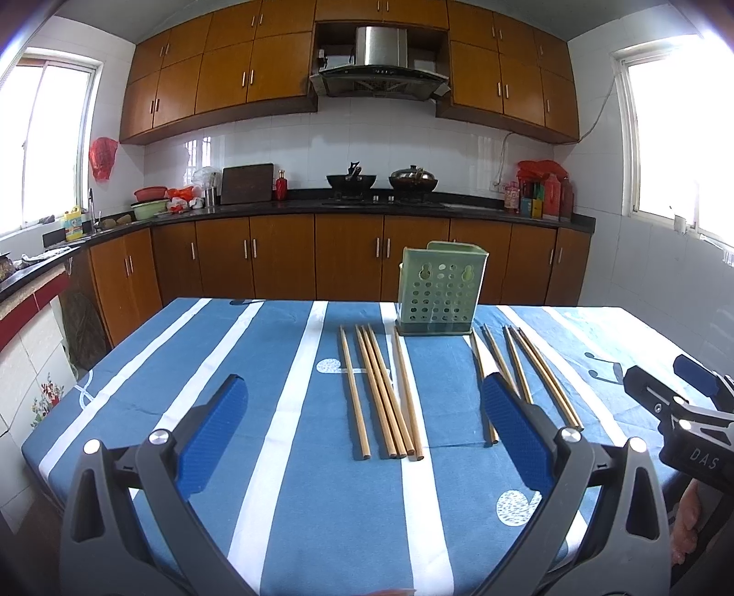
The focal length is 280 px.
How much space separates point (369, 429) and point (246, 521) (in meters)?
0.155

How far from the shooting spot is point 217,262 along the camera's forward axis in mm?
1551

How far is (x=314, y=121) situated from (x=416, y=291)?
193.4 cm

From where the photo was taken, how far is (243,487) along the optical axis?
0.186 metres

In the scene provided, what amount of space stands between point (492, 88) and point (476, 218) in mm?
990

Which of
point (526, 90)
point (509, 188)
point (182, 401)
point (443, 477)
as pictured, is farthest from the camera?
point (509, 188)

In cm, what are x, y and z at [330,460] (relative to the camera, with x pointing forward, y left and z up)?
(22.8, 3.3, -14.9)

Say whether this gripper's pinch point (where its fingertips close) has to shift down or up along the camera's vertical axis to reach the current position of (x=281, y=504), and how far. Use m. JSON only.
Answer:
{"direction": "down", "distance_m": 0.133}

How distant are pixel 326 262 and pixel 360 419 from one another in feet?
4.485

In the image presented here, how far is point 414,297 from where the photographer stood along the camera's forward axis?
0.432 m

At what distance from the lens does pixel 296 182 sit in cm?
193.5

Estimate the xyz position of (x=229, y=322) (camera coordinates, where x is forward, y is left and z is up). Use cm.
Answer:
(46.9, 24.8, -4.3)

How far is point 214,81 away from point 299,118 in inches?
28.89

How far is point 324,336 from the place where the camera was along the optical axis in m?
0.445

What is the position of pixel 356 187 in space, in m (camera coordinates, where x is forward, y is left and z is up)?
(1.626, 0.058, 0.682)

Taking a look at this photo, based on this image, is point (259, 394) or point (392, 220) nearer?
point (259, 394)

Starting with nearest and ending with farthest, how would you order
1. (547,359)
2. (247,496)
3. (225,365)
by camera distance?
(247,496)
(225,365)
(547,359)

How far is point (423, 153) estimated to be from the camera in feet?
6.179

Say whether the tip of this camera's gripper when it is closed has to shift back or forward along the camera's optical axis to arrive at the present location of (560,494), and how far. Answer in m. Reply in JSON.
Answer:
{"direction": "back", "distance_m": 0.088}

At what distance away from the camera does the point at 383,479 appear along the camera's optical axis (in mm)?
210

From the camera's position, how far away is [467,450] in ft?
0.776

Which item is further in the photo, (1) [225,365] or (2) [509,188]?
(2) [509,188]

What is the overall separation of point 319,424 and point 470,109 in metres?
1.998

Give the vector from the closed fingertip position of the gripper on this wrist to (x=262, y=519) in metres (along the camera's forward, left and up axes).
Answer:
(0.030, 0.082, -0.140)

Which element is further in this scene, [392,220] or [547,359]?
[392,220]

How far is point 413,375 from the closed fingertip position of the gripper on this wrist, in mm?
245

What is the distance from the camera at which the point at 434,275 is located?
16.40 inches
